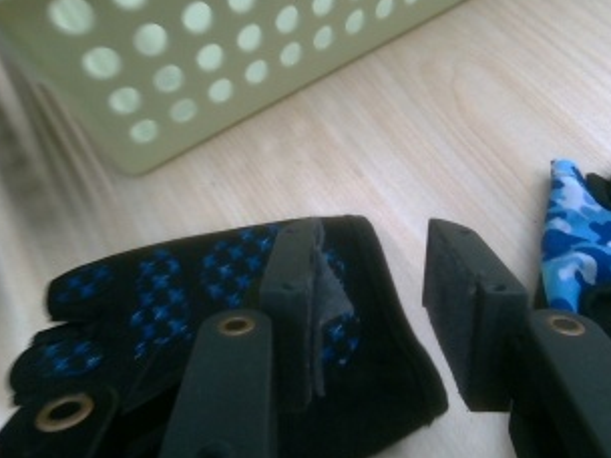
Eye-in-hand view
- How far would I have to move to get from the black glove at pixel (167, 306) to the spot at (489, 19) in a straight line (cm)?
- About 18.7cm, straight-line.
- how far away is the spot at (137, 322) from the spot at (127, 81)
(Unit: cm)
- Around 7.3cm, point to point.
- Estimate how far from the lens the spot at (441, 368) is. (Unit: cm)
- 13.5cm from the camera.
- Is the spot at (515, 133) or is the black glove at pixel (167, 306) the farther one from the camera?
- It's the spot at (515, 133).
- Range to the spot at (127, 81) (cm)?
- Roughly 13.3cm from the viewpoint.
- What's the camera-distance offset of the spot at (105, 175) beyond the spot at (372, 352) (cm)?
- Around 4.6cm deeper.
- Report the depth value at the spot at (137, 322). (Unit: cm)
- Close to 13.8cm.
